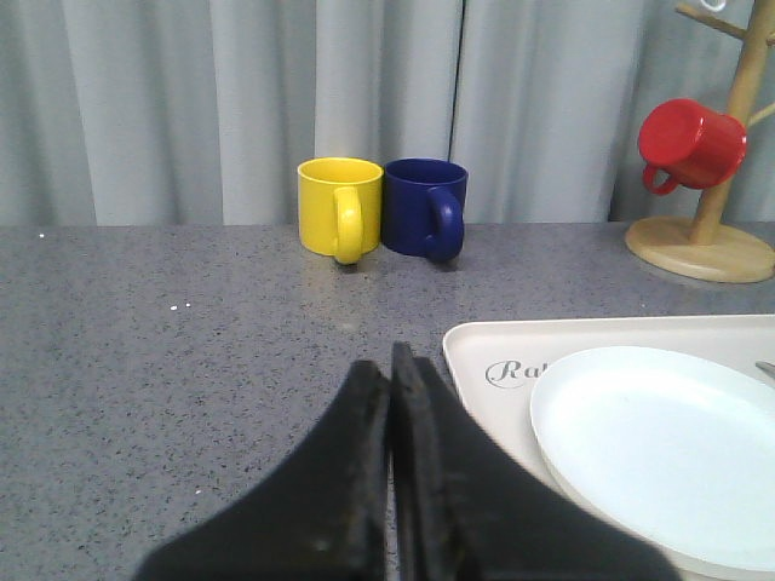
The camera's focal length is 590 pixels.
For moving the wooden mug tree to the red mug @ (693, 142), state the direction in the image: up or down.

up

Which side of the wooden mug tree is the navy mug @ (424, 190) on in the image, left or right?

left

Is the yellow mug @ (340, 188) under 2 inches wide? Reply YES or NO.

NO

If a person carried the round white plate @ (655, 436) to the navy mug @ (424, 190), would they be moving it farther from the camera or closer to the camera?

farther

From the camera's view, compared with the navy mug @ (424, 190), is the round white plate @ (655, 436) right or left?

right

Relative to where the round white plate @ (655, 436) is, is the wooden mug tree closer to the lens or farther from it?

farther

